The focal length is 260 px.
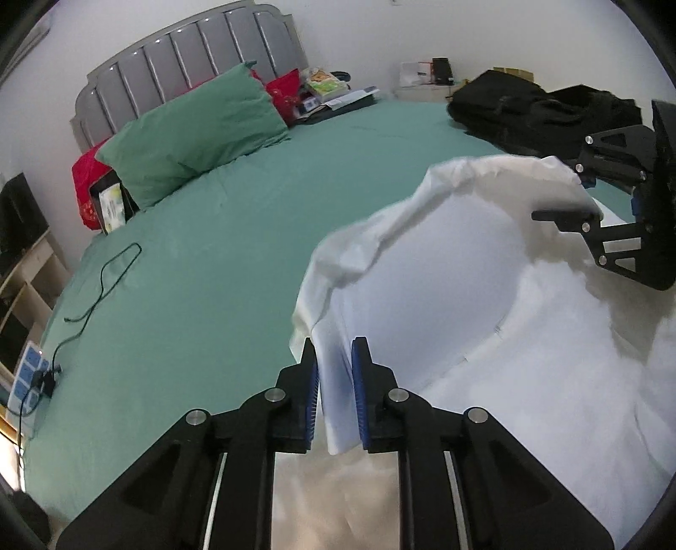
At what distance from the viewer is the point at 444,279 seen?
6.39 inches

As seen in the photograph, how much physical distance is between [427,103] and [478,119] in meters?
0.47

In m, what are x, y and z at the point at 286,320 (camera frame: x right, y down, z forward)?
(-0.039, 0.035, 0.205)

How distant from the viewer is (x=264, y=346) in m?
0.19

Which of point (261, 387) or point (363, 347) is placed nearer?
point (363, 347)

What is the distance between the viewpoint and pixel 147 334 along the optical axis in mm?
235

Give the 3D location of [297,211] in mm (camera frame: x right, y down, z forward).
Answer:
(-49, -85, 331)

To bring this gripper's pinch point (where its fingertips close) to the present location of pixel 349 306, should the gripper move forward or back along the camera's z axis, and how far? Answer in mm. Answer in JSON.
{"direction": "forward", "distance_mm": 22}

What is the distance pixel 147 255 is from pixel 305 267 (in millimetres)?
354

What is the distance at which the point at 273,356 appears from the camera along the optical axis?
182mm

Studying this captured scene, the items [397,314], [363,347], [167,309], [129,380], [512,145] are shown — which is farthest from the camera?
[512,145]

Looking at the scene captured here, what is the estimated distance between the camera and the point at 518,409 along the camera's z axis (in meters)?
0.11

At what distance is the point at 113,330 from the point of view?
0.855ft

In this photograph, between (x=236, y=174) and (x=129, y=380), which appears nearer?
(x=129, y=380)

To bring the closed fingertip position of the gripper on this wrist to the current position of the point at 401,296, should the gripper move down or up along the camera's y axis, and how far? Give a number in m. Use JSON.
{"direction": "up", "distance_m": 0.023}

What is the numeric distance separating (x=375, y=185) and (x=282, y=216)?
0.13 metres

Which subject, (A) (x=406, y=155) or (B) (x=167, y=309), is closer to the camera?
(B) (x=167, y=309)

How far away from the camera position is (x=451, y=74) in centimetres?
130.6

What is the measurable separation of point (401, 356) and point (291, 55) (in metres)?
1.63

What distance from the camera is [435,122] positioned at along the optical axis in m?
0.52

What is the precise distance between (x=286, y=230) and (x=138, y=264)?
0.32m

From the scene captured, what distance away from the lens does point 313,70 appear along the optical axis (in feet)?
2.90

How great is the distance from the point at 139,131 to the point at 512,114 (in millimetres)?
1023

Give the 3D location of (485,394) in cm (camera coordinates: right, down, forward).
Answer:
(8.7, 6.8, 12.1)

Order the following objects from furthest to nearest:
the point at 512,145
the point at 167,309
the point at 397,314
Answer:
the point at 512,145 → the point at 167,309 → the point at 397,314

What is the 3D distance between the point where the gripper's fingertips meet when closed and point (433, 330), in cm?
6.6

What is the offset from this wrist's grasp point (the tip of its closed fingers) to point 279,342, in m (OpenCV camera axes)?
(-0.042, 0.015, 0.060)
